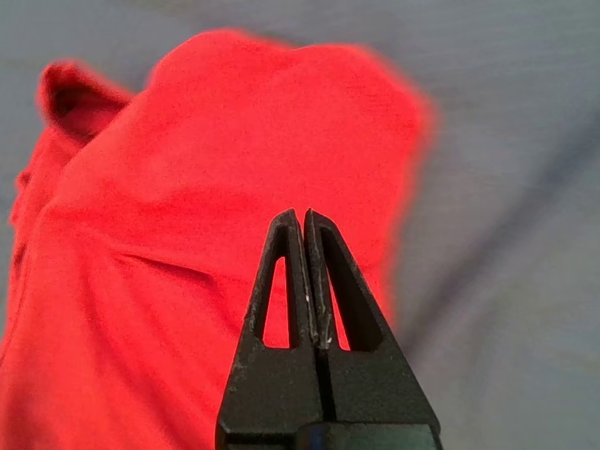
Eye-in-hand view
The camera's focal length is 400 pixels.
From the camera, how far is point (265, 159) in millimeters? 180 millimetres.
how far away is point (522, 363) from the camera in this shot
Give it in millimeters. 194 millimetres.
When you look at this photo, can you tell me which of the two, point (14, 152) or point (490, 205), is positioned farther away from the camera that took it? Point (14, 152).
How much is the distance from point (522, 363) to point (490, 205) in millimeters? 75 millimetres.
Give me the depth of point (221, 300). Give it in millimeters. 181 millimetres.
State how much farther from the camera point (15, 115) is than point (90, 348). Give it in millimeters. 51 millimetres.
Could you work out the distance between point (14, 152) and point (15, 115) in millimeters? 24 millimetres.
